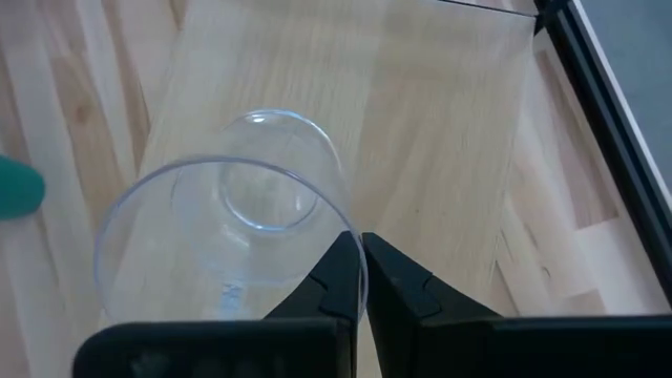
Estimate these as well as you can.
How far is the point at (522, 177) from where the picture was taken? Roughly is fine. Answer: ~13in.
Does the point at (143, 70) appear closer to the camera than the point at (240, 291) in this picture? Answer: No.
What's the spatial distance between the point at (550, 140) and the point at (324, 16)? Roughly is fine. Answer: ~10in.
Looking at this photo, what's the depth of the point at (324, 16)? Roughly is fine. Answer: ~8in.
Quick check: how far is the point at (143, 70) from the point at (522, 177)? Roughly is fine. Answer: ~15in.
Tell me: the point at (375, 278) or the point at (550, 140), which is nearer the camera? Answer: The point at (375, 278).
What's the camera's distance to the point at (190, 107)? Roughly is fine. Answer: ~7in.
